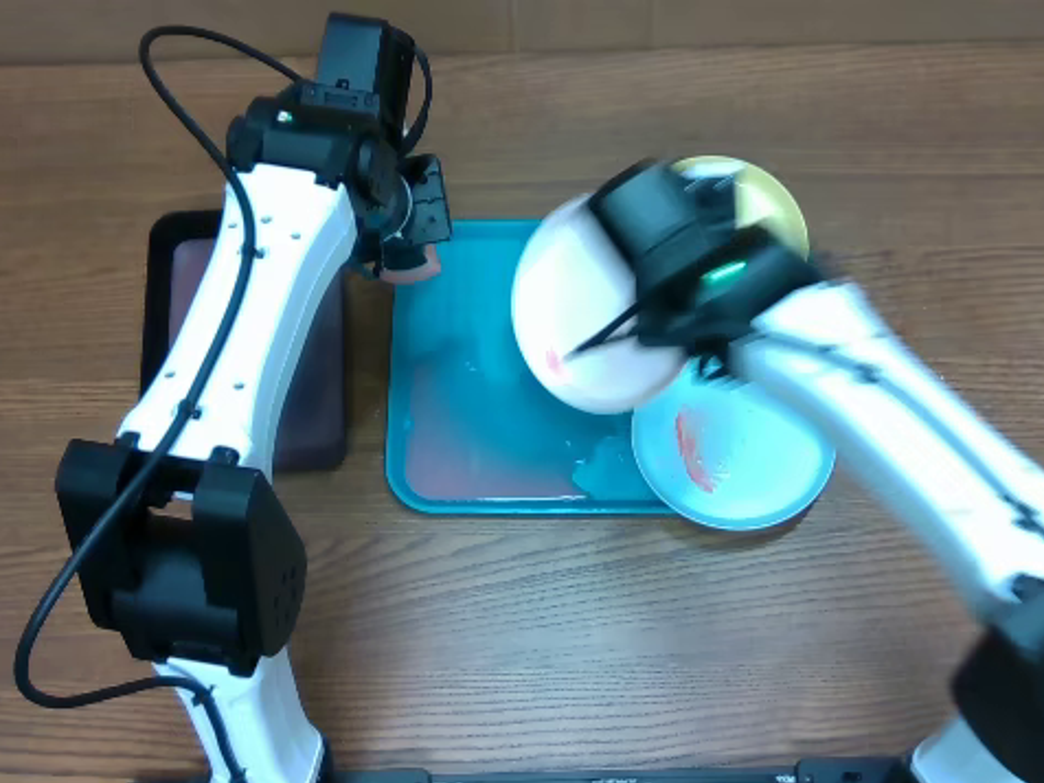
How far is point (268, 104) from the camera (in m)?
0.57
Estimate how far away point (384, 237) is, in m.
0.71
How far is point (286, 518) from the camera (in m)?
0.50
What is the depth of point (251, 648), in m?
0.49
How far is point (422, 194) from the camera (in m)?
0.74
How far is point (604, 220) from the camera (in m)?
0.62
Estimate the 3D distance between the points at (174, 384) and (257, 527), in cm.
8.3
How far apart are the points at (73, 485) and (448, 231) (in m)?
0.36
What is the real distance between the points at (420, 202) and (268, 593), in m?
0.35
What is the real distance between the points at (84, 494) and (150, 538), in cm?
5.7
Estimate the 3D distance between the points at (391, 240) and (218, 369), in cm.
26.8
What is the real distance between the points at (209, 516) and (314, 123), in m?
0.24
